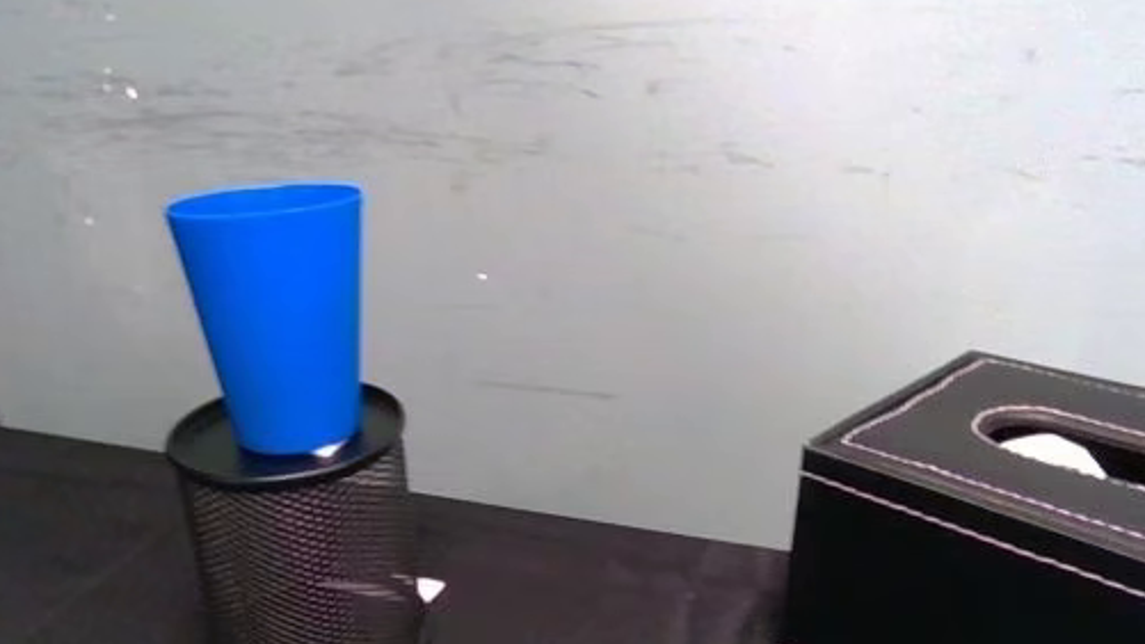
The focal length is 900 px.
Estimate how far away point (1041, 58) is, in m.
0.509
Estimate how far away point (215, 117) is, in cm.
75.0
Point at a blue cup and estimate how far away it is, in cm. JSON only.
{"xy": [270, 254], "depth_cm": 27.0}
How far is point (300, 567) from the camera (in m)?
0.302
